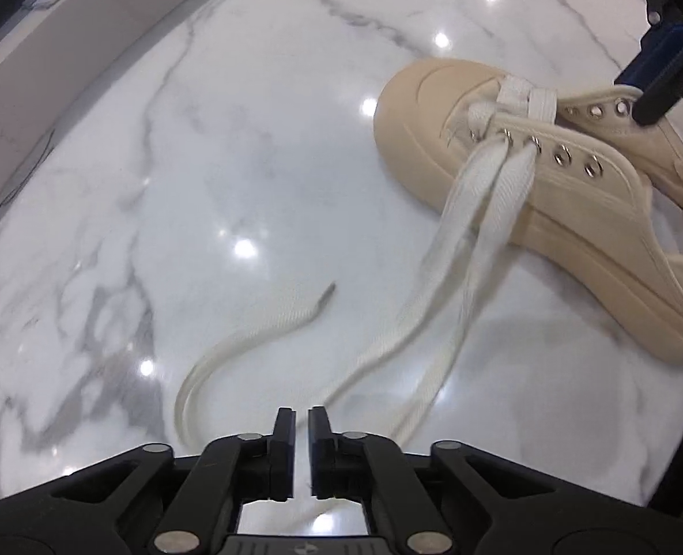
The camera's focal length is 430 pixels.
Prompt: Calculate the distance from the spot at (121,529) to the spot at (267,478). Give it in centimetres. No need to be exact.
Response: Approximately 5 cm

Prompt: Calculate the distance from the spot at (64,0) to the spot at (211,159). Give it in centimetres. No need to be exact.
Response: Approximately 117 cm

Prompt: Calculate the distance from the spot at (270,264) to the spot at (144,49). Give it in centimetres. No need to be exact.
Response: Approximately 127 cm

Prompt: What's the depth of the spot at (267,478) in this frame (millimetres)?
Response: Approximately 105 mm

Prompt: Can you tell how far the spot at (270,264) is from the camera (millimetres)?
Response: Approximately 266 mm

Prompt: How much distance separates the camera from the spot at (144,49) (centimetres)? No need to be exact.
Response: Approximately 114 cm

